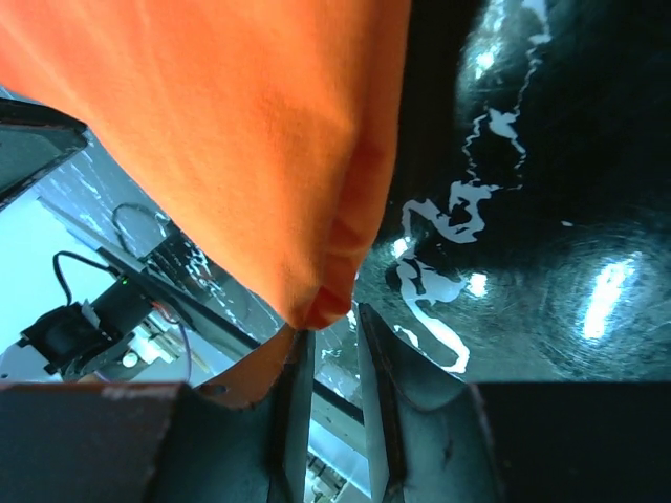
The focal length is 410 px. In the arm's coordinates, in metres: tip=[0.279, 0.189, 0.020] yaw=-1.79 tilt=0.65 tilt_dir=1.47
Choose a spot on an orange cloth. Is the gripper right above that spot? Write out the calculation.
Orange cloth: at (247, 112)
Where the gripper would land: (358, 281)
Offset right in the image ≈ -0.018 m
Offset up in the image ≈ 0.078 m
Image right, in the arm's axes = (cos(yaw), sin(yaw)) = (cos(-1.79), sin(-1.79)) = (-0.217, -0.976)
Image up, in the arm's axes = (-sin(yaw), cos(yaw)) = (0.976, -0.217)
Move = offset right × image right + offset up × image up = -0.018 × (-0.217, -0.976) + 0.078 × (0.976, -0.217) = (0.080, 0.001) m
Target = tip + move = (0.279, 0.189) + (0.080, 0.001) = (0.359, 0.190) m
Length of the move = √(0.080² + 0.001²) = 0.080 m
Lined up (within 0.02 m)? 0.080 ≥ 0.02, so no
